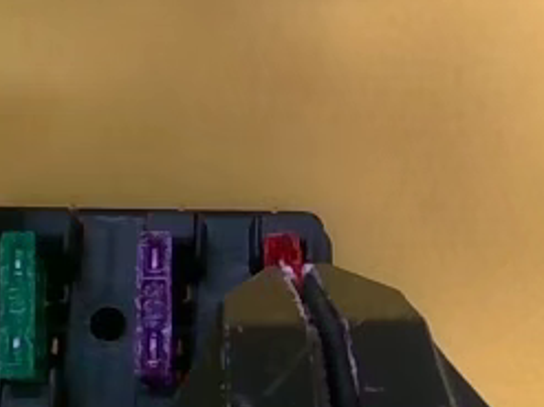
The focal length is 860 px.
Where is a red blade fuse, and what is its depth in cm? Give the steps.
Location: (153, 249)
Edge pixels: (154, 232), (154, 386)
Apparent size = 386 − 232 = 154 px
True size ≈ 2.4 cm
Depth = focal length × true size ÷ apparent size = 860 × 2.4 ÷ 154 = 13.4 cm
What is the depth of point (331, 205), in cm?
15.6
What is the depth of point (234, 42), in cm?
17.0
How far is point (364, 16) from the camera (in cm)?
17.0
